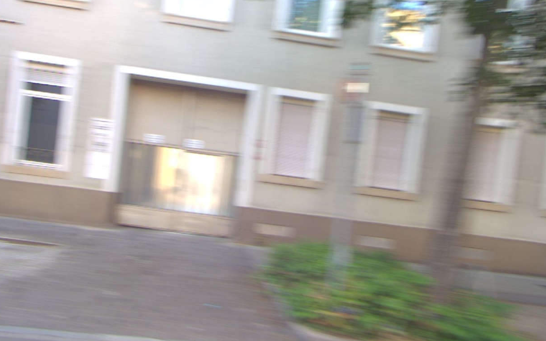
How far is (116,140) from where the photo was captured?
10.6m

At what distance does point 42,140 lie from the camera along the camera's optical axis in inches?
1160

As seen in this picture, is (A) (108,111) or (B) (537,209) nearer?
(A) (108,111)

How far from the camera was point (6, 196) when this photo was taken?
399 inches

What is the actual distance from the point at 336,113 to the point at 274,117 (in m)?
1.56

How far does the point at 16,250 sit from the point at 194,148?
5075 mm

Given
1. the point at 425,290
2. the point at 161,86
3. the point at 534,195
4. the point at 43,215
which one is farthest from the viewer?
the point at 534,195

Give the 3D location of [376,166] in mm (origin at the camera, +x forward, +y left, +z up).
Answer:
(11644, -2623, 100)

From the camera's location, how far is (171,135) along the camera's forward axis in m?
11.4

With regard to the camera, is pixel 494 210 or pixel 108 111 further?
pixel 494 210

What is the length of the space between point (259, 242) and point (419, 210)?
13.8ft

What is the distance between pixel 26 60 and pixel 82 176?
9.81ft

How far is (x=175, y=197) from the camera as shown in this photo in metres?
11.4

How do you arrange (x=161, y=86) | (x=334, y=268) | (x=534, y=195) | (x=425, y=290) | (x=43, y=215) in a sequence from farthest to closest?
(x=534, y=195)
(x=161, y=86)
(x=43, y=215)
(x=334, y=268)
(x=425, y=290)

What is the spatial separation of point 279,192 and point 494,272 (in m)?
5.95

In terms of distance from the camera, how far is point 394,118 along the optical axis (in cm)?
1174

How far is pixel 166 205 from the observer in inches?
445

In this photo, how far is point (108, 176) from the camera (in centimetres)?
1051

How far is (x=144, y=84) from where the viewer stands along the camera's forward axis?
1134 centimetres

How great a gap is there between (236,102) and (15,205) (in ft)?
19.5

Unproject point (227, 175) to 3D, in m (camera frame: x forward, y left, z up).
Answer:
(11.56, 1.22, -0.14)

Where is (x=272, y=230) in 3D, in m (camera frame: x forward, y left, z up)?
(11.00, 0.04, -1.44)

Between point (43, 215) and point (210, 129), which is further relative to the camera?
point (210, 129)
